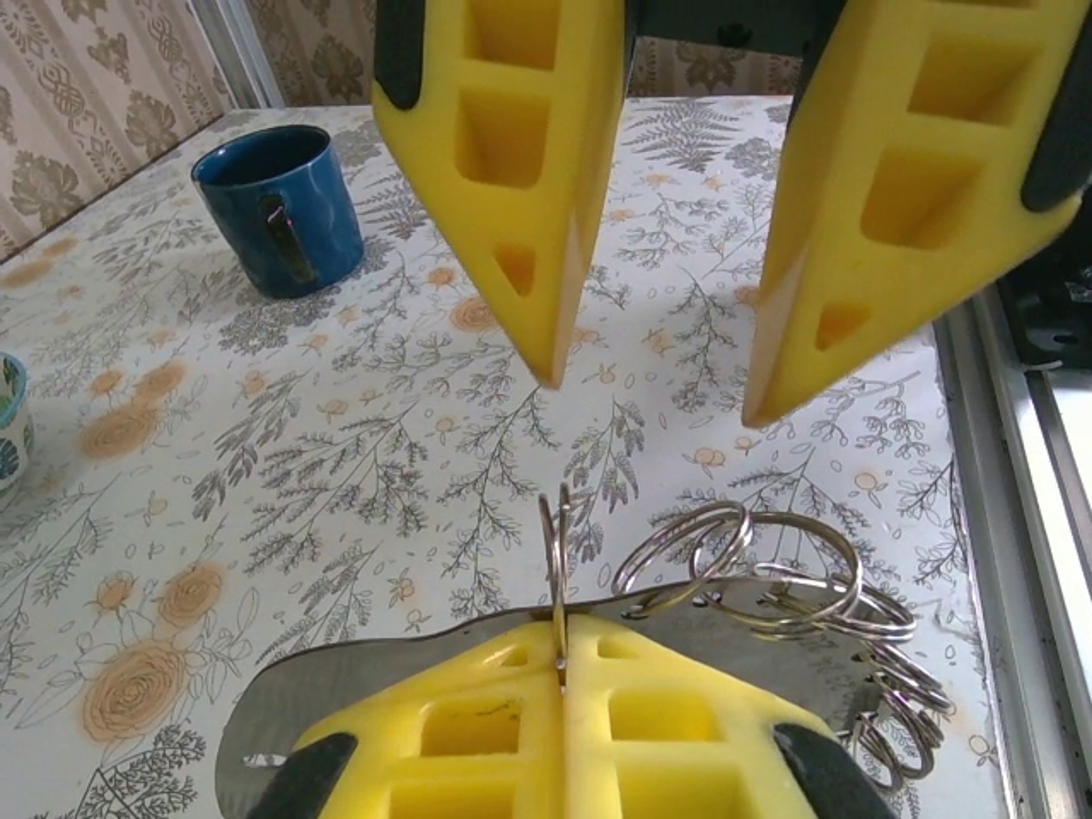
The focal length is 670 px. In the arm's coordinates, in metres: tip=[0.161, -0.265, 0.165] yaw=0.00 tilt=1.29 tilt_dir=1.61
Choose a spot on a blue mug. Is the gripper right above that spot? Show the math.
Blue mug: pixel (270, 186)
Going straight down, the gripper lands: below the picture
Gap right in the picture ≈ -0.176 m
Gap up in the picture ≈ 0.331 m
Picture right, in the arm's axes = (cos(yaw), sin(yaw)) = (cos(0.00), sin(0.00)) = (1.000, 0.000)
Picture up, in the arm's axes = (-sin(yaw), cos(yaw)) = (0.000, 1.000)
Move = gap right · picture right + gap up · picture up = -0.176 · (1.000, 0.000) + 0.331 · (0.000, 1.000) = (-0.176, 0.331) m
New position = tip + move = (0.161, -0.265) + (-0.176, 0.331) = (-0.015, 0.066) m
Distance to move = √((-0.176)² + 0.331²) = 0.375 m
Lined up (within 0.02 m)? 0.375 ≥ 0.02, so no
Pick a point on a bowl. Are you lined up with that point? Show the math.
Bowl: pixel (17, 427)
Going straight down, the gripper lands: below the picture
Gap right in the picture ≈ -0.282 m
Gap up in the picture ≈ 0.189 m
Picture right, in the arm's axes = (cos(yaw), sin(yaw)) = (cos(0.00), sin(0.00)) = (1.000, 0.000)
Picture up, in the arm's axes = (-sin(yaw), cos(yaw)) = (0.000, 1.000)
Move = gap right · picture right + gap up · picture up = -0.282 · (1.000, 0.000) + 0.189 · (0.000, 1.000) = (-0.282, 0.189) m
New position = tip + move = (0.161, -0.265) + (-0.282, 0.189) = (-0.121, -0.076) m
Distance to move = √((-0.282)² + 0.189²) = 0.339 m
Lined up (within 0.02 m)? 0.339 ≥ 0.02, so no
